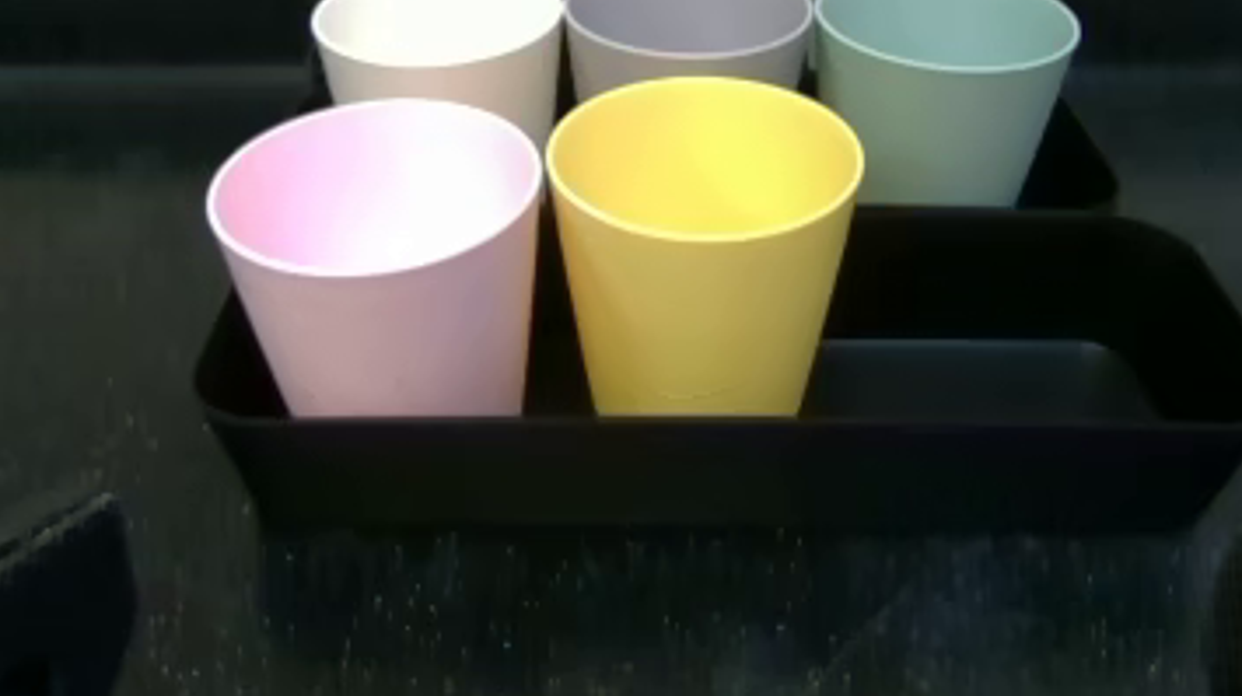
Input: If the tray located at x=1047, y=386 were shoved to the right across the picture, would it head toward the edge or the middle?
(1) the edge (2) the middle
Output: 1
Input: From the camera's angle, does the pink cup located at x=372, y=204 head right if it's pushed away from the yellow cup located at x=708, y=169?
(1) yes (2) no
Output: 2
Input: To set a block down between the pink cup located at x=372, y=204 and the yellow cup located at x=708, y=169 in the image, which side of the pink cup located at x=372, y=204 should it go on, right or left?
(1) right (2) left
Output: 1
